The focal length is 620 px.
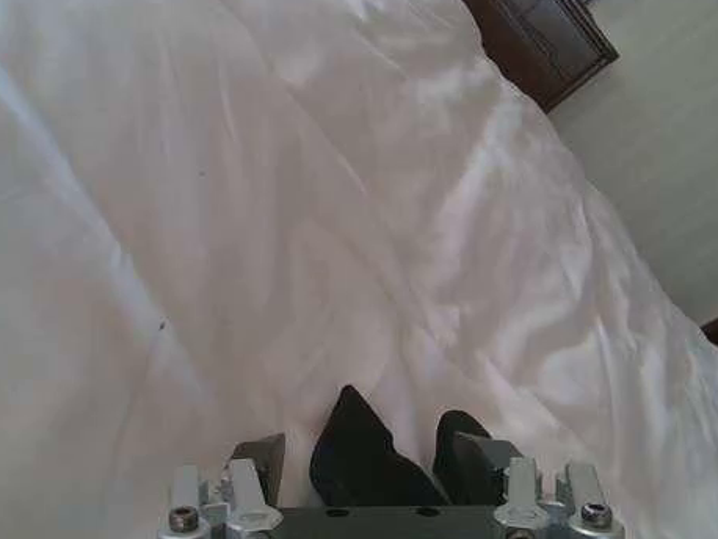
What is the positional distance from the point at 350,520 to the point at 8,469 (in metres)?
0.080

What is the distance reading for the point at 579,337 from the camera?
0.577 m

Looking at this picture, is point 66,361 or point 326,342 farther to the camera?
point 326,342

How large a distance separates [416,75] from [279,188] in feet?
1.442

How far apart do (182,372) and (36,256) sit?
5.7 centimetres

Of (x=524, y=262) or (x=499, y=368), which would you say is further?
(x=524, y=262)

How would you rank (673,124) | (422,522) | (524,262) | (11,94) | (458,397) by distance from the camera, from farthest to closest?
1. (673,124)
2. (524,262)
3. (458,397)
4. (11,94)
5. (422,522)

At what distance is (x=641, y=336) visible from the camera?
2.670 feet

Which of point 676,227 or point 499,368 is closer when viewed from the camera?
point 499,368

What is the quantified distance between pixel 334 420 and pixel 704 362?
1.274 m

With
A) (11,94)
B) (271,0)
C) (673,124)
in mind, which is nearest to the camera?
(11,94)

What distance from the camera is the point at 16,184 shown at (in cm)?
16.7

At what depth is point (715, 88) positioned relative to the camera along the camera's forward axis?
10.121ft

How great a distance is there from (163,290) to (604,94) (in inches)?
133.57

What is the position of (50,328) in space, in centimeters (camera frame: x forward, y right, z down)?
(16.1, -8.2, 1.6)

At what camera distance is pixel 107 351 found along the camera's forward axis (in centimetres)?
17.3

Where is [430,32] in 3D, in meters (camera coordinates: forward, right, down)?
(0.911, 0.101, -0.338)

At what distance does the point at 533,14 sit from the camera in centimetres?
272.4

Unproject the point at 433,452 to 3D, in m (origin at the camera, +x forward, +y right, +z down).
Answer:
(0.289, 0.035, 0.087)

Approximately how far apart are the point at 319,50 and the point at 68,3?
0.813 ft

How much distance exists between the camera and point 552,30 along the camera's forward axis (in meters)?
2.730

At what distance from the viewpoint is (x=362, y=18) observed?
2.038 feet

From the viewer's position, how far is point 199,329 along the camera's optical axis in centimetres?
21.0
